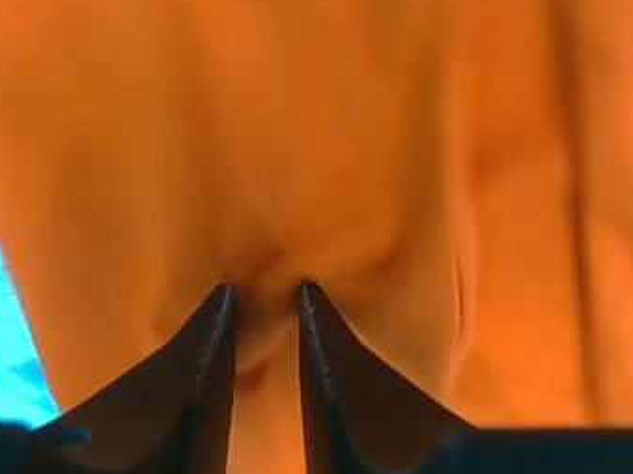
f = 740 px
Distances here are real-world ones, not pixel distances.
**Question:** Could you work out the distance between point <363, 437> and point <355, 13>?
**Answer:** 3.0 inches

**Question:** What's the spatial distance between point <4, 144> and point <19, 286>?
**Answer:** 1.3 inches

**Question:** Find out if point <363, 437> is farther than 2 inches from the camera
Write 1 for yes and 0 for no.
**Answer:** 1

**Question:** How far away does point <4, 144> sit from the point where this was shot?
**Answer:** 5.5 inches

**Question:** Would you say point <355, 13> is behind point <12, 221>, depth-wise, from the camera's view? Write 1 for yes and 0 for no.
**Answer:** 0

**Question:** Would you say point <60, 189> sits under 9 inches away from the camera? Write 1 for yes and 0 for no.
**Answer:** 1

**Question:** How far into the scene is point <19, 286>, counting from the camera?
**Answer:** 6.1 inches

**Question:** From the camera, how far is point <294, 448>?
**Answer:** 6.6 inches

